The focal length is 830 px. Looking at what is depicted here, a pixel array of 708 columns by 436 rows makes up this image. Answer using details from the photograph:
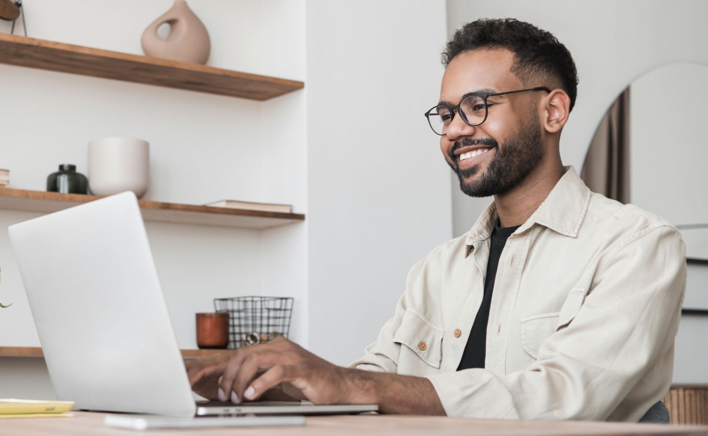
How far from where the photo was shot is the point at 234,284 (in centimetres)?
299

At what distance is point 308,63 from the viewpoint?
114 inches

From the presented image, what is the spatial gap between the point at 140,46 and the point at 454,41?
4.66 ft

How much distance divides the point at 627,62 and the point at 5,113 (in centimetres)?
251

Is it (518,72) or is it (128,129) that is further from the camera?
(128,129)

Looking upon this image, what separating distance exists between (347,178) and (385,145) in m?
0.20

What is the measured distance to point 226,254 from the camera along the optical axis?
2996 millimetres

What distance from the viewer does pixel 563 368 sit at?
4.03 feet

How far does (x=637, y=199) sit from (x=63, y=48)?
7.79 ft

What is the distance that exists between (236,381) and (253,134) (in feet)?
6.93

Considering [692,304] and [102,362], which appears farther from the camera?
[692,304]

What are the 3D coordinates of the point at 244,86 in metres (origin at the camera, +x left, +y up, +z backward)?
(0.39, 0.46, -2.95)

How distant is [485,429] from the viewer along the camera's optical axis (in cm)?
81

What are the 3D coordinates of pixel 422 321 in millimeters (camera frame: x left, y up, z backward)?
(-144, -216, -1752)

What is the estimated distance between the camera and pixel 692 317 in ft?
11.7

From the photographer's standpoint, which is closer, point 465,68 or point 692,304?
point 465,68

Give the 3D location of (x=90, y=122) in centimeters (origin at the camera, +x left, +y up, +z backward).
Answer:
(88, 32, -280)

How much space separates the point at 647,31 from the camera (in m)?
3.69

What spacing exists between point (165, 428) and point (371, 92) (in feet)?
7.44

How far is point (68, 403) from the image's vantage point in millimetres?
1133

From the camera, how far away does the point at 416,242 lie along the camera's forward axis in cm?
300

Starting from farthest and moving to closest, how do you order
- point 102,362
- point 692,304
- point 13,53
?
1. point 692,304
2. point 13,53
3. point 102,362

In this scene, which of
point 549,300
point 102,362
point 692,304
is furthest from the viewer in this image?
point 692,304
